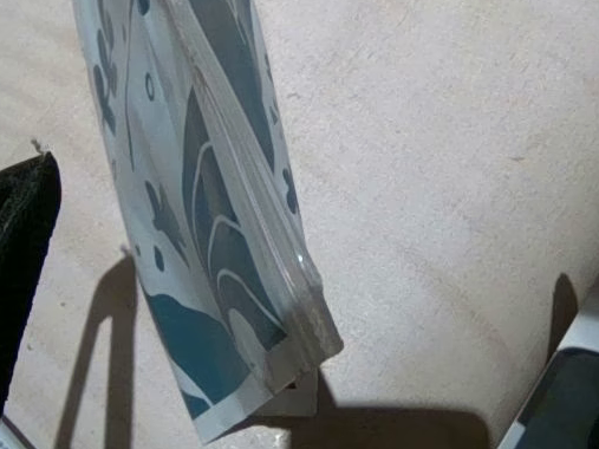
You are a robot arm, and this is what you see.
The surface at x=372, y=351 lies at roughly 7 in from the camera.
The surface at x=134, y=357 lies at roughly 7 in from the camera.
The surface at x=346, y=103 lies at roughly 7 in from the camera.
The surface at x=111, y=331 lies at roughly 7 in from the camera.
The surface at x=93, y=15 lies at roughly 7 in from the camera.
